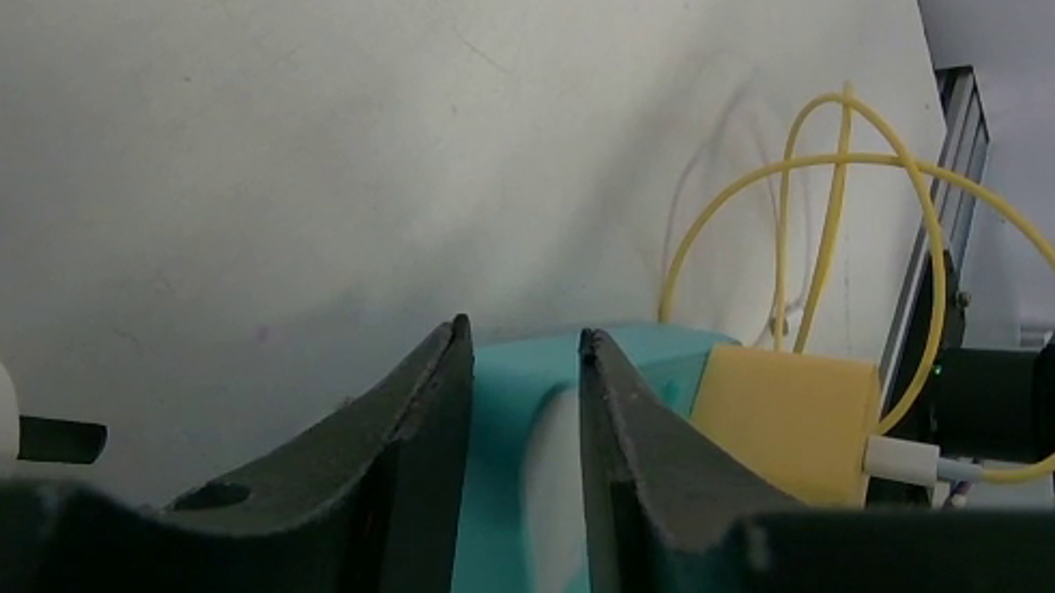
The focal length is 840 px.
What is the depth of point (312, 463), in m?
0.085
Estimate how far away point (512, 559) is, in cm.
14.5
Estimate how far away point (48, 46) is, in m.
0.132
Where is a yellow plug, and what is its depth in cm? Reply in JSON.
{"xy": [798, 415], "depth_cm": 19.8}
